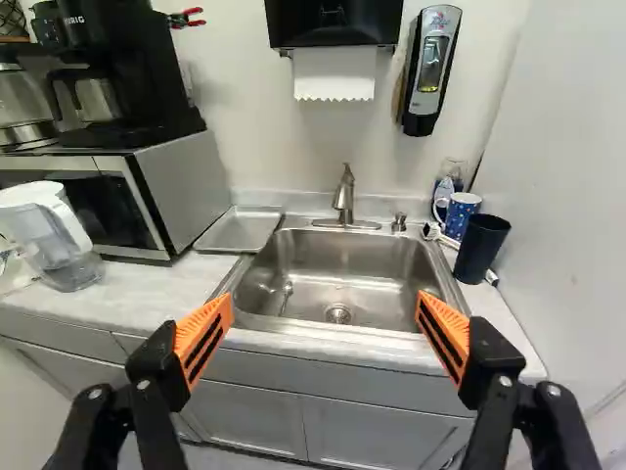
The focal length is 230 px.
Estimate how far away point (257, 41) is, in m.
0.683
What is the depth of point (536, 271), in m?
0.470
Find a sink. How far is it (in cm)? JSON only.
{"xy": [361, 264], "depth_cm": 89.2}
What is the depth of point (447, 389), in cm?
48.1
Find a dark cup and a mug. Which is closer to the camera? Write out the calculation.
Dark cup: at (482, 250), depth ≈ 54.3 cm
Mug: at (461, 213), depth ≈ 72.0 cm
Compare the depths: 54.3 < 72.0
Closer to the camera: dark cup
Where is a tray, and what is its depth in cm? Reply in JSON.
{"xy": [239, 230], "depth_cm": 84.4}
